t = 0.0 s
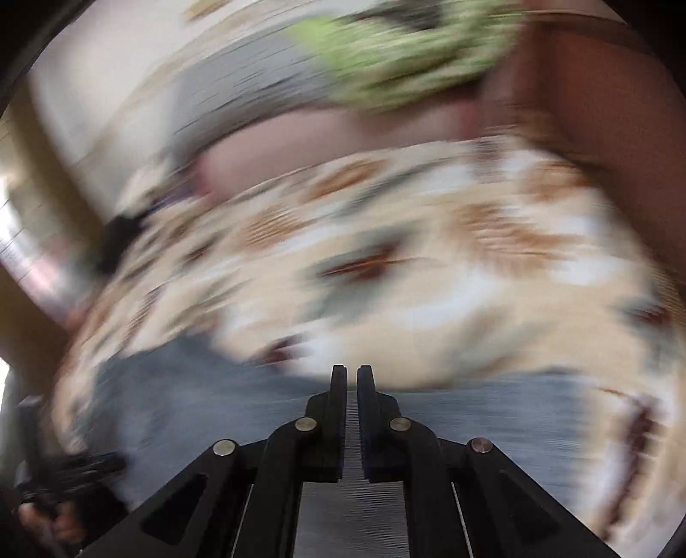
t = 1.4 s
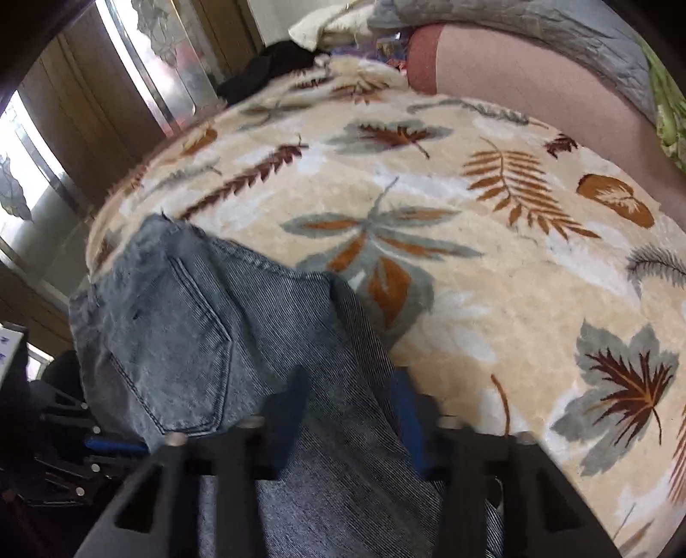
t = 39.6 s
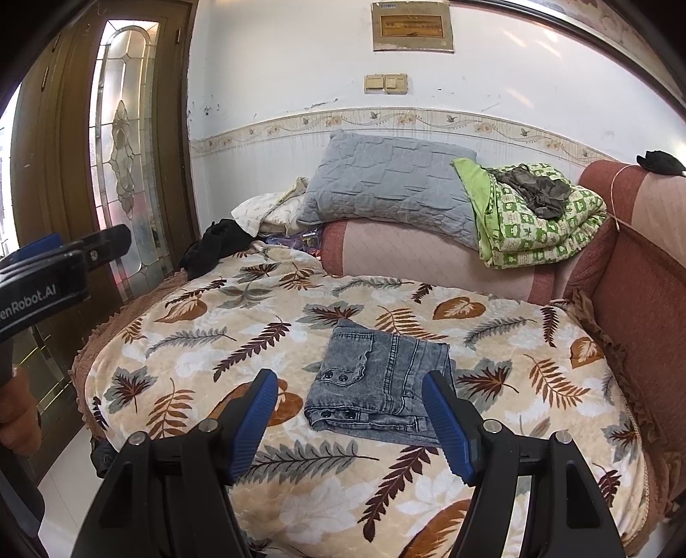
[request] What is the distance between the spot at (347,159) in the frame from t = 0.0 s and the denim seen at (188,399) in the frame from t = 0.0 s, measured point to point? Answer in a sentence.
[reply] The spot at (347,159) in the frame from t = 0.0 s and the denim seen at (188,399) in the frame from t = 0.0 s are 56.6 cm apart.
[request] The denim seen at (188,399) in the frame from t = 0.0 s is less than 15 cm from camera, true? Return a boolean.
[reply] False
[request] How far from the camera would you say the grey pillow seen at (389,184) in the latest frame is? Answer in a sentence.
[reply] Relative to the camera, the grey pillow seen at (389,184) in the latest frame sits at a depth of 74.8 cm.
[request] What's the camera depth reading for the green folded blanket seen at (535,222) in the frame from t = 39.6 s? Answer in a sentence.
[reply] The distance from the camera to the green folded blanket seen at (535,222) in the frame from t = 39.6 s is 55.2 cm.
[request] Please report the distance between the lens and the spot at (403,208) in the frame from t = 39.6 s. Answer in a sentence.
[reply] The depth of the spot at (403,208) in the frame from t = 39.6 s is 73.6 cm.
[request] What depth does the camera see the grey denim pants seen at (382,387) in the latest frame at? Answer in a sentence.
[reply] Looking through the camera, the grey denim pants seen at (382,387) in the latest frame is about 38.8 cm away.
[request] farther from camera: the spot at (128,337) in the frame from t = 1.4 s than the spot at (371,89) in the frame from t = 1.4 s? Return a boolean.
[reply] False
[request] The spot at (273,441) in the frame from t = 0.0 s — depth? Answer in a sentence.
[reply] From where the picture was taken, the spot at (273,441) in the frame from t = 0.0 s is about 6.7 cm away.
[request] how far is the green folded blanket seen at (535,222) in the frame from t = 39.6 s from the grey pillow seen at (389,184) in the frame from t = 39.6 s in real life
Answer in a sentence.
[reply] The Euclidean distance from the grey pillow seen at (389,184) in the frame from t = 39.6 s to the green folded blanket seen at (535,222) in the frame from t = 39.6 s measures 44.8 cm.
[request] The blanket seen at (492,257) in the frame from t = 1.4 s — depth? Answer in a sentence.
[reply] The blanket seen at (492,257) in the frame from t = 1.4 s lies at roughly 18.8 cm from the camera.
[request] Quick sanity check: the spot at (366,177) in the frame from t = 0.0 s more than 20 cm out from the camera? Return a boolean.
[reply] True
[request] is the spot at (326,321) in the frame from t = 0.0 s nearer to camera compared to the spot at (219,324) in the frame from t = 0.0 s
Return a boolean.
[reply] True
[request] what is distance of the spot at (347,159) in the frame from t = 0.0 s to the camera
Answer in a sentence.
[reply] The spot at (347,159) in the frame from t = 0.0 s lies at roughly 54.9 cm from the camera.
